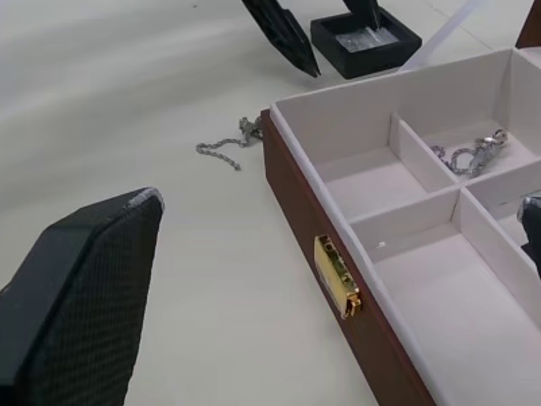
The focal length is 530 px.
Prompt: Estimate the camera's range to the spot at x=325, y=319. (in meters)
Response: About 0.259 meters from the camera.

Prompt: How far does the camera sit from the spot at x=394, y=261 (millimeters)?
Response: It's roughly 271 millimeters from the lens.

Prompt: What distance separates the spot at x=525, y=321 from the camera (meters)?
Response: It's about 0.242 meters away.

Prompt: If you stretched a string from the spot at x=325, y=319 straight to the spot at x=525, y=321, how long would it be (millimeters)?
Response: Straight line: 93 millimeters.

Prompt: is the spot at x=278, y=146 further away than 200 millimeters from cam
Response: yes

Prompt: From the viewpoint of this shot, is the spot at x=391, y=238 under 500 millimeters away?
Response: yes

